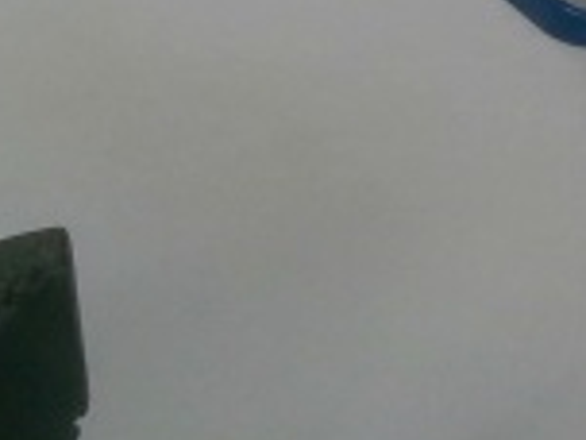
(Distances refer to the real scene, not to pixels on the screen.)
d(point 248,256, point 194,206): 0.8 inches
Euclidean distance point 487,152 to point 17,418: 6.4 inches
point 229,252 observed depth: 7.4 inches
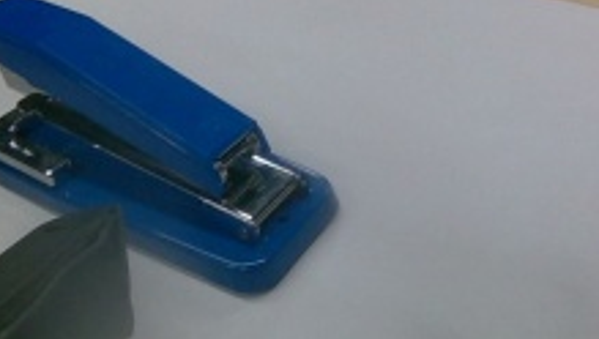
d(point 263,302, point 348,154): 2.8 inches
Euclidean distance point 61,110 to point 455,293: 5.8 inches
point 61,110 observed depth: 8.5 inches
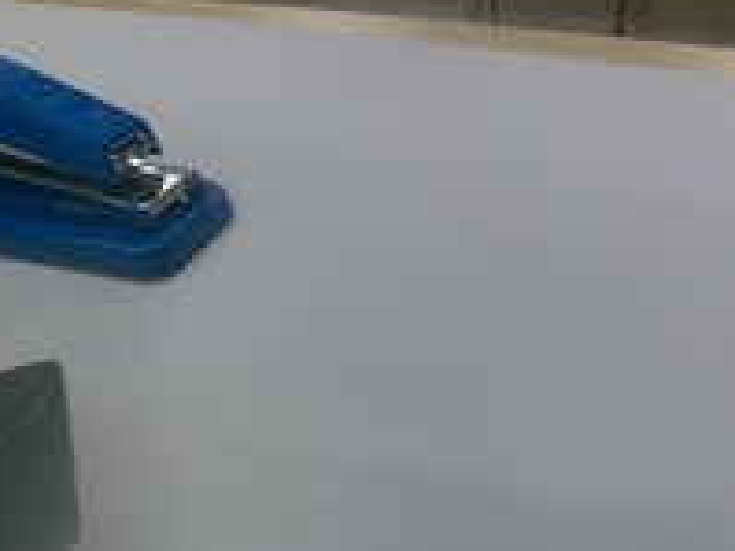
d(point 31,57, point 168,312): 10.0 inches
Euclidean distance point 603,464 to point 655,138: 6.9 inches
point 31,57 observed depth: 16.7 inches
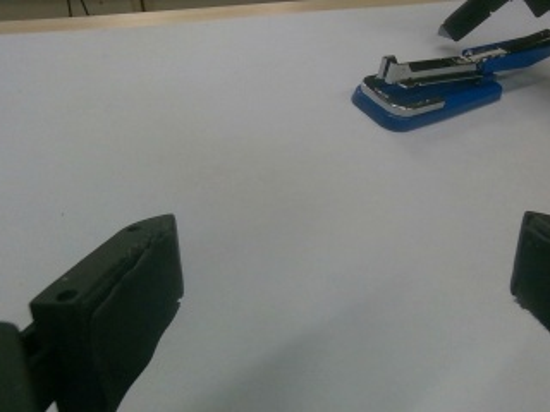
d(point 549,359, point 172,352): 6.0 inches
Euclidean distance point 305,208 to point 85,78: 7.8 inches
point 85,78 observed depth: 11.0 inches
